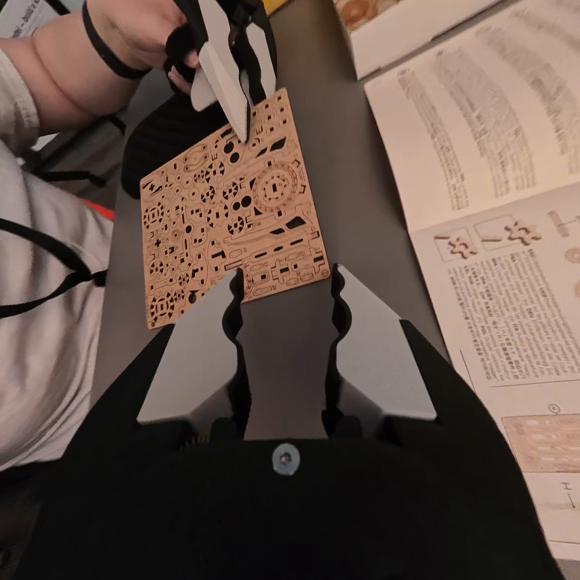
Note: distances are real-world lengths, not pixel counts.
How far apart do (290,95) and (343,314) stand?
252mm

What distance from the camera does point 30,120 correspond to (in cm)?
33.6

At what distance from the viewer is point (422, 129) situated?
157mm

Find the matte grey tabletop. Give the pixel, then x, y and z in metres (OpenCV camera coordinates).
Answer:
(339, 163), at (0.039, -0.101, 0.194)

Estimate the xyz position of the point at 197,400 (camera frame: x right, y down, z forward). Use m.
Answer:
(-0.025, 0.030, 0.065)

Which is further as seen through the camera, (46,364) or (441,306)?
(46,364)

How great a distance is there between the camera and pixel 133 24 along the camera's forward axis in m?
0.21

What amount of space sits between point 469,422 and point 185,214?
251 millimetres

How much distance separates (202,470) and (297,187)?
180 millimetres

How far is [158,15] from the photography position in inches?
8.19

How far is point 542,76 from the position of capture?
0.13 metres

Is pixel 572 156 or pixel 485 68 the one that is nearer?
pixel 572 156

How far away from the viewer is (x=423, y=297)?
142 millimetres

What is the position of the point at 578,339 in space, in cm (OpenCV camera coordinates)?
(12.9, 2.2, 10.8)

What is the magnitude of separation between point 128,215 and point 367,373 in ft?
1.15

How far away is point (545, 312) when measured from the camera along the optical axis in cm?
11.6

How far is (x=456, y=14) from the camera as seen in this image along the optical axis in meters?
0.18

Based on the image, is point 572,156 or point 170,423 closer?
point 170,423
